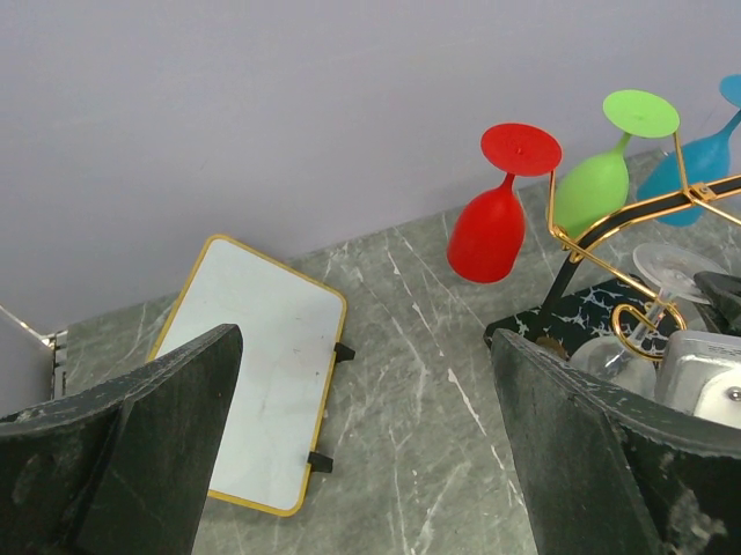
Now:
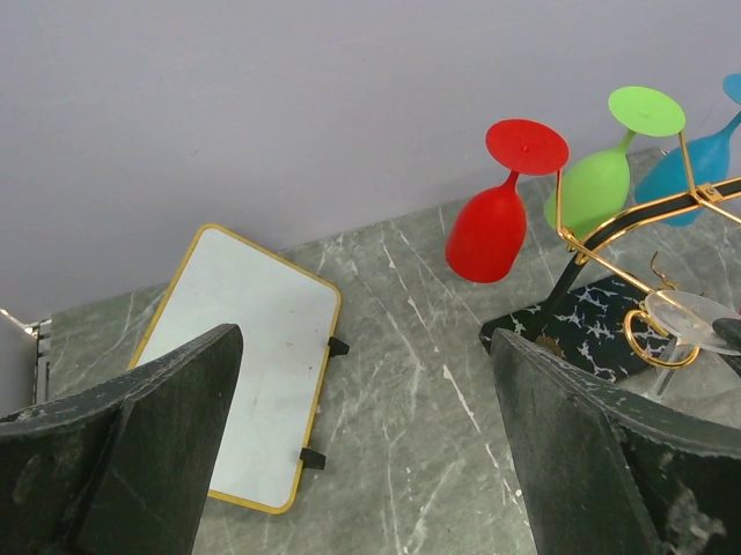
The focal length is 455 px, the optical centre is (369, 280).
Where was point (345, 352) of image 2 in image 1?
[351, 357]
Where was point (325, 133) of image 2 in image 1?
[328, 144]
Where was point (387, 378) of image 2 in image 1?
[393, 383]
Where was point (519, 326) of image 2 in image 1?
[523, 327]
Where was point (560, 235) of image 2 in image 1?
[552, 233]
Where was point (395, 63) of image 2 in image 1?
[393, 74]
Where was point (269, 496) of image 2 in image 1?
[278, 499]
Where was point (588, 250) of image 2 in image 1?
[581, 249]
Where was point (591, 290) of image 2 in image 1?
[595, 292]
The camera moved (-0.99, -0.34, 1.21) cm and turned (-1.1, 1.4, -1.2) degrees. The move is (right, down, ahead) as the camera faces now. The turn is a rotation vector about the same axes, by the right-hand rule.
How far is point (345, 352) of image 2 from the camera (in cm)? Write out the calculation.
Same point in image 1: (351, 357)
Lens distortion: small
With the camera's turn undone = (351, 357) rotated by (1.1, -1.4, 1.2) degrees = (338, 348)
Shift in x = 338 - 345 = -7 px, too small to triangulate
Depth ~ 60.4 cm
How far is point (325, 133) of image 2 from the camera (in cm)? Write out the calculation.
Same point in image 1: (328, 144)
Lens distortion: small
With the camera's turn undone = (328, 144) rotated by (1.1, -1.4, 1.2) degrees = (319, 133)
Shift in x = 319 - 325 = -6 px, too small to triangulate
Depth ~ 58.8 cm
